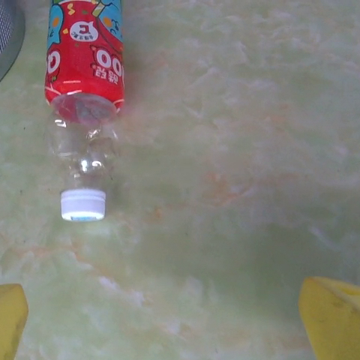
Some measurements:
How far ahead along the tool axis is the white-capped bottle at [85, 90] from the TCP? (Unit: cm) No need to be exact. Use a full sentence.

The approach-axis offset between the TCP and the white-capped bottle at [85, 90] is 14 cm.

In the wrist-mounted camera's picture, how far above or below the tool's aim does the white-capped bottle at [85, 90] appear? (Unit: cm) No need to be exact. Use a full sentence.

In the gripper frame, the vertical correction needed to align with the white-capped bottle at [85, 90] is 4 cm up.

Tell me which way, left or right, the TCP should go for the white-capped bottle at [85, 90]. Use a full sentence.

Compared with the jaws, the white-capped bottle at [85, 90] is off to the left.

